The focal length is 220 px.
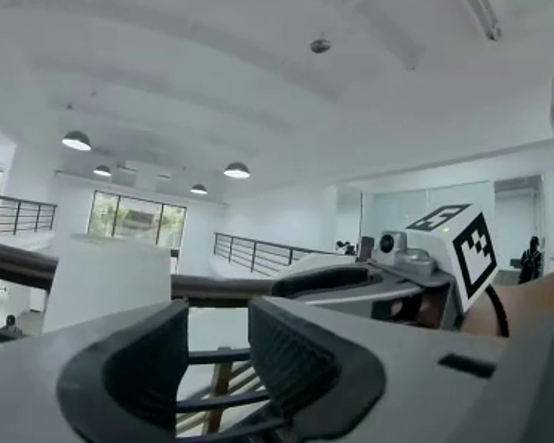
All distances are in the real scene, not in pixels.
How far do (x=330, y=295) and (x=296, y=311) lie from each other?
0.09 m

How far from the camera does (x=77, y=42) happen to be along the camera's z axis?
72.33 inches

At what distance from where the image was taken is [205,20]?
206.8cm

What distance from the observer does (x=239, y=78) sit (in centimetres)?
310.7

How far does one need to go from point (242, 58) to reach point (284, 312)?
11.748 feet

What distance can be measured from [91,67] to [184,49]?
1.78 metres

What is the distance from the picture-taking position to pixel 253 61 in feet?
9.20

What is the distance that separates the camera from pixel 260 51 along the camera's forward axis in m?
2.63

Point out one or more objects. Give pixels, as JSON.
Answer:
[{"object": "shade", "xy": [109, 286]}]

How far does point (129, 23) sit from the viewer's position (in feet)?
6.09

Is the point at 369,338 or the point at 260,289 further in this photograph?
the point at 260,289

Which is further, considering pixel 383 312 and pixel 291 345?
pixel 383 312

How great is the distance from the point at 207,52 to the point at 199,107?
4.165 feet

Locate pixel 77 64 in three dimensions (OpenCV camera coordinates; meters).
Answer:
(-3.171, -2.619, 2.198)

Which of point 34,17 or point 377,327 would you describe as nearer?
point 377,327

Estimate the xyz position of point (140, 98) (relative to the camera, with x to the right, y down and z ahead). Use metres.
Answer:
(-2.481, -2.321, 3.284)

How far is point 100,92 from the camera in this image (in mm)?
2922

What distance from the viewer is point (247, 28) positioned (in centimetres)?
226.4
